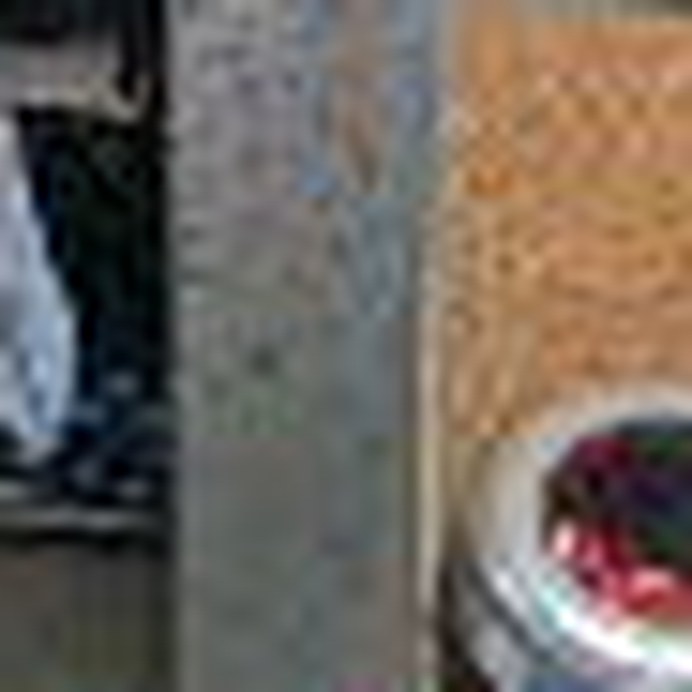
the spot at x=293, y=594-to-spot at x=127, y=624 depth gap - 31 centimetres.
the spot at x=503, y=323 camera depth - 34 centimetres.
more remote of the spot at x=142, y=278 and the spot at x=233, y=353 - The spot at x=142, y=278.
closer: the spot at x=67, y=203 or the spot at x=624, y=383 - The spot at x=624, y=383.
